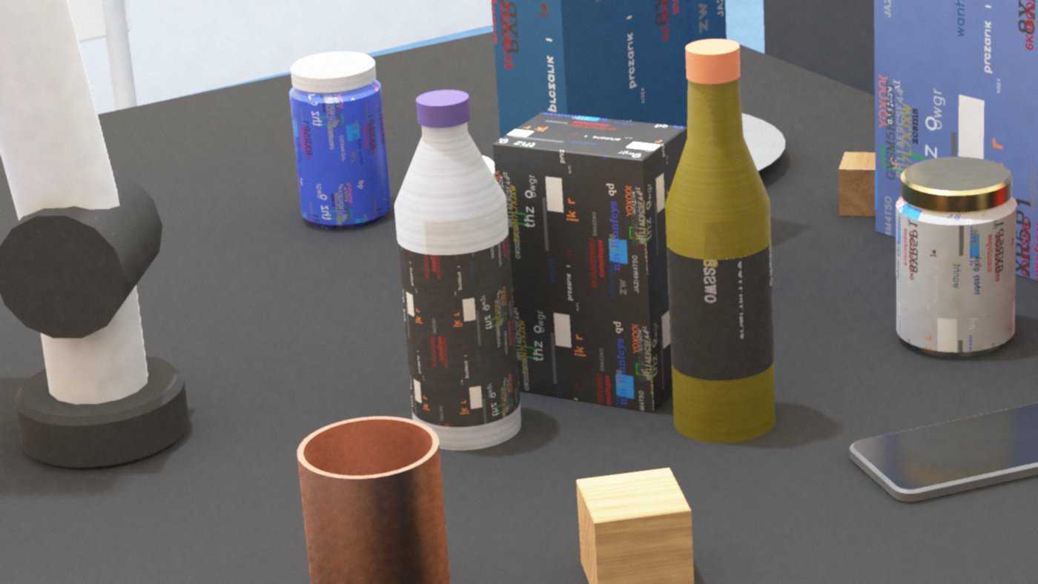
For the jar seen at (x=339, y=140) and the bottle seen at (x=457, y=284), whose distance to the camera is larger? The jar.
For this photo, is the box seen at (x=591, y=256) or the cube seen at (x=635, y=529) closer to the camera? The cube.
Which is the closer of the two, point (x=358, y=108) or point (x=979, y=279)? Point (x=979, y=279).
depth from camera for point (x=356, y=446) Roughly 4.0 ft.
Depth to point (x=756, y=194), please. Roughly 4.4 ft.
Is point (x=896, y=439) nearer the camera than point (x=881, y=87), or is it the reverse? Point (x=896, y=439).
